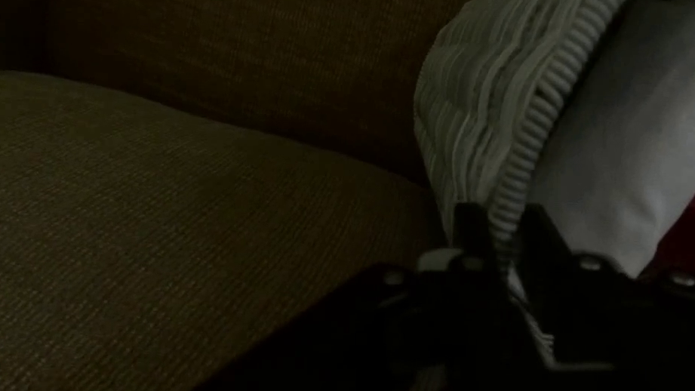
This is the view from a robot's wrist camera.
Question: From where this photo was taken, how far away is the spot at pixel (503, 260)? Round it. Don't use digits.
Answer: sixteen centimetres

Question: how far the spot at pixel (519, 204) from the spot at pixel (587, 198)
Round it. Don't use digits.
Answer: eight centimetres

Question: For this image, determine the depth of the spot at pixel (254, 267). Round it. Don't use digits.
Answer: thirty-one centimetres

